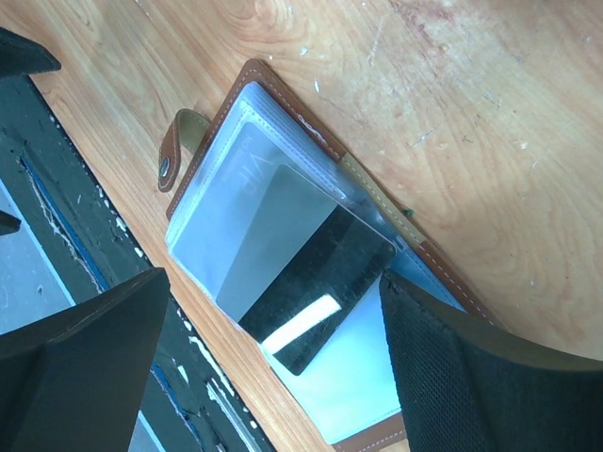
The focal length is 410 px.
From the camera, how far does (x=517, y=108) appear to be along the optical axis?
0.398ft

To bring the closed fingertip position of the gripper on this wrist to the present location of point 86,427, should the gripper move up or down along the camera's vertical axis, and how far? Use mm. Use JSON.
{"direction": "down", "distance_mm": 27}

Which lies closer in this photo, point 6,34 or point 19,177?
point 6,34

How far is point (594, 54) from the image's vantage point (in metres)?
0.108

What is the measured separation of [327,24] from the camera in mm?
147

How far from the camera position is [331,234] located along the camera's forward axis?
148 millimetres

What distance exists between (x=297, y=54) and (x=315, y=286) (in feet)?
0.299

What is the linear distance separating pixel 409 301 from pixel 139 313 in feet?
0.261

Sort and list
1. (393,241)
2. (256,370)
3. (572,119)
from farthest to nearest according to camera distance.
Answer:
1. (256,370)
2. (393,241)
3. (572,119)

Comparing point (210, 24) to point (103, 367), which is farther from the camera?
point (210, 24)

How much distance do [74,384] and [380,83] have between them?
12.7cm

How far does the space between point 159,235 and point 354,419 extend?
0.488ft

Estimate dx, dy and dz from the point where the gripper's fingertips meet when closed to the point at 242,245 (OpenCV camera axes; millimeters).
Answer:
(-13, -10, 24)

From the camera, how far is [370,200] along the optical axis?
150mm

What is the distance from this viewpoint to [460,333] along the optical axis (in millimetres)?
85

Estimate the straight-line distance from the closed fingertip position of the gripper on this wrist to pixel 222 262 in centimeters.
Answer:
4.1

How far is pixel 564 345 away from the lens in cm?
13.1

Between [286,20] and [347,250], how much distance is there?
9.2 centimetres

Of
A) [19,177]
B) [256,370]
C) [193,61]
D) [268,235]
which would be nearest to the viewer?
[268,235]

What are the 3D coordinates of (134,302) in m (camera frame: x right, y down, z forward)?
(-0.049, 0.023, 0.117)

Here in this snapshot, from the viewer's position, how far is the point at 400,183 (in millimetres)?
148

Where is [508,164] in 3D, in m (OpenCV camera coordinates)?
(0.063, -0.019, 0.126)

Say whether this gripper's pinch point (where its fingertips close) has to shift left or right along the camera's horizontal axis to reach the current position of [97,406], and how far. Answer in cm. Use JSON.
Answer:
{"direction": "left", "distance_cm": 3.7}

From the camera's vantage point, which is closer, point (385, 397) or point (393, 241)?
point (393, 241)

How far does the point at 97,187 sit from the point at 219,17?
0.155 metres

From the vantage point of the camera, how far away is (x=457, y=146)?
134 millimetres

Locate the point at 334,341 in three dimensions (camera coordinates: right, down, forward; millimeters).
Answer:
(13, 47, 165)
